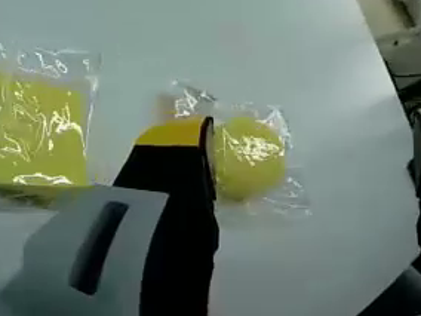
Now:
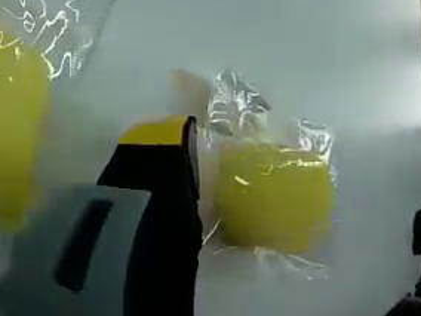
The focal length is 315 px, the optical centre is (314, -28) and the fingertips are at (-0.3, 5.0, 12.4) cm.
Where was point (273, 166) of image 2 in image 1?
[233, 140]
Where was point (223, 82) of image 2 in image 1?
[179, 89]
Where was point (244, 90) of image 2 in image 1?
[194, 91]
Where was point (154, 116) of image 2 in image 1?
[159, 122]
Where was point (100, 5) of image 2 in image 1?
[96, 62]
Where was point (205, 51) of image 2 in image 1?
[170, 73]
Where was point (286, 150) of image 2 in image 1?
[241, 127]
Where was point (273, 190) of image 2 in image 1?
[234, 152]
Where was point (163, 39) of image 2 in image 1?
[137, 72]
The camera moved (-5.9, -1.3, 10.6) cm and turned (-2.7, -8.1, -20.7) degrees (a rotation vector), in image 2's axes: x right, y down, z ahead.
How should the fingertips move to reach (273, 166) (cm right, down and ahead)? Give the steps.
In image 1: (233, 140)
Lens distortion: too large to triangulate
Depth by eye ≈ 15.2 cm
Right of the camera ≈ -2.3 cm
Down from the camera ≈ 11.0 cm
Offset = (right, down, depth) - fingertips = (-2.3, 11.0, 15.2) - (-0.3, 5.0, 12.4) = (-2.0, 6.0, 2.8) cm
Between the fingers? no
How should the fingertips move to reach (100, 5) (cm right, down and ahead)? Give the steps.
In image 1: (96, 62)
Lens distortion: too large to triangulate
Depth by eye ≈ 13.1 cm
Right of the camera ≈ -10.8 cm
Down from the camera ≈ 1.7 cm
Offset = (right, down, depth) - fingertips = (-10.8, 1.7, 13.1) - (-0.3, 5.0, 12.4) = (-10.5, -3.3, 0.7) cm
Between the fingers? no
